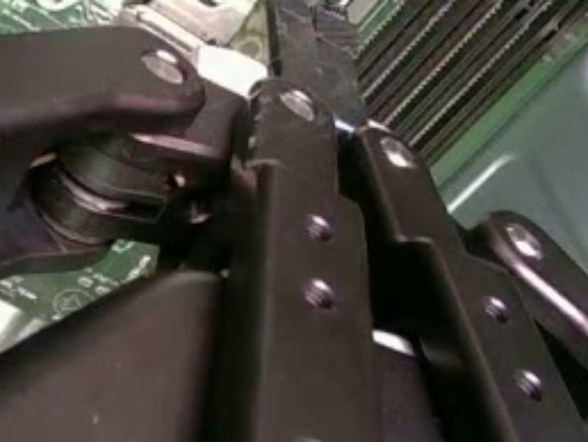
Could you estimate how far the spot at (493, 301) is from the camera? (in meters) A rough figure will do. ~0.10 meters
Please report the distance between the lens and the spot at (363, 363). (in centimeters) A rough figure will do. ~8 centimeters
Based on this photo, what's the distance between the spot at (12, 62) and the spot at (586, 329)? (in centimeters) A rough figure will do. ~8 centimeters
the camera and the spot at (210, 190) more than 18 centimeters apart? No
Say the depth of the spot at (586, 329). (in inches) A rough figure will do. ~5 inches
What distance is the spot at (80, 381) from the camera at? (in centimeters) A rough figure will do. ~7 centimeters
